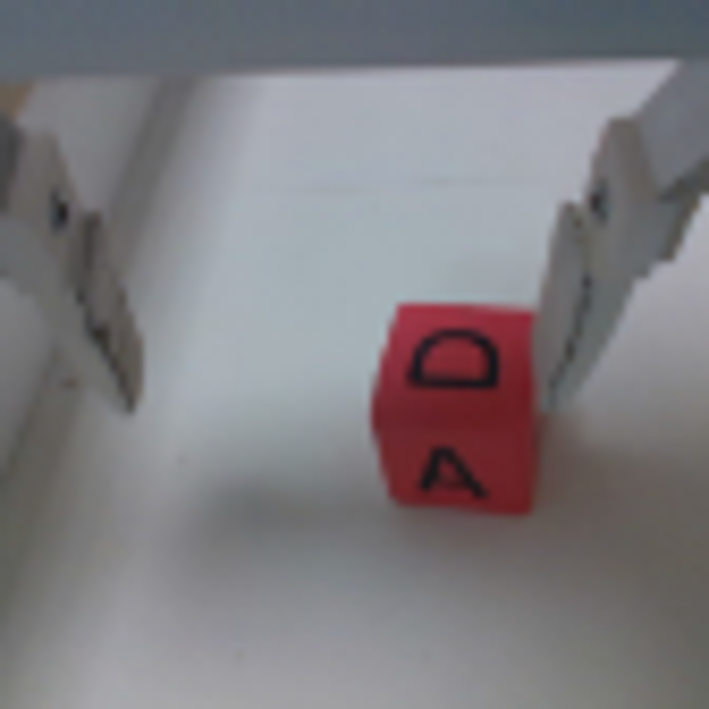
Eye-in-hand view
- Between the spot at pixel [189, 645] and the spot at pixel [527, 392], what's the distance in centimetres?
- 9 cm
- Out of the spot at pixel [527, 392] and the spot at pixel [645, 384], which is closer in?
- the spot at pixel [527, 392]
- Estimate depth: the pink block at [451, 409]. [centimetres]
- 18 cm
